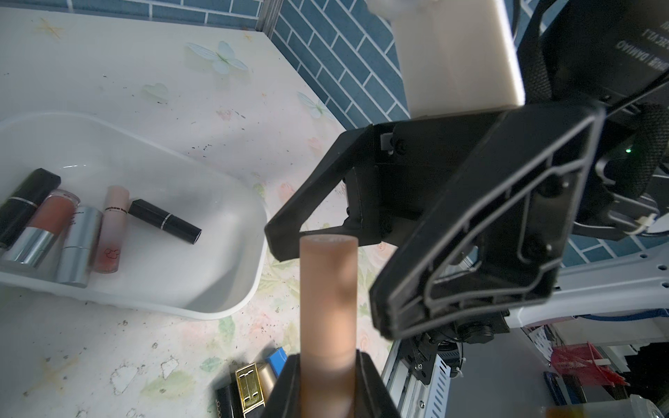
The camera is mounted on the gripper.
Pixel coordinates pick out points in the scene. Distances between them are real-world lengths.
Find the distance between the point at (172, 26) and the point at (103, 325). Round it.

52 cm

Find the distance between the point at (174, 96) and the point at (275, 56). Round it.

34 cm

Find the distance between the point at (403, 384) and the point at (246, 192). Round it.

37 cm

Am I right that the point at (174, 96) is closer to the camera than the point at (275, 56), or not?

Yes

The point at (103, 325) nearer to the lens than the point at (263, 337)?

Yes

